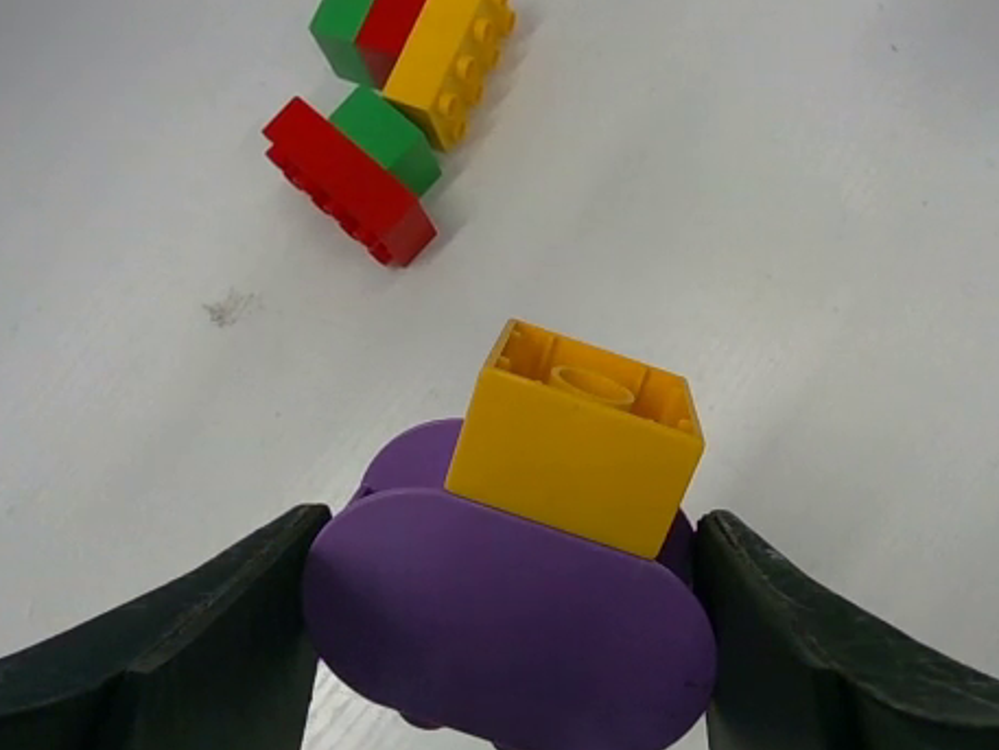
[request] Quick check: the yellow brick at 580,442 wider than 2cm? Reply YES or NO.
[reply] YES
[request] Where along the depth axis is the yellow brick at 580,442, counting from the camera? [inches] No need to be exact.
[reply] 4in
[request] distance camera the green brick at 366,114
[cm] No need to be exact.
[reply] 30cm
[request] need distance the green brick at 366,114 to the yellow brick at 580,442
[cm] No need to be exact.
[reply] 23cm
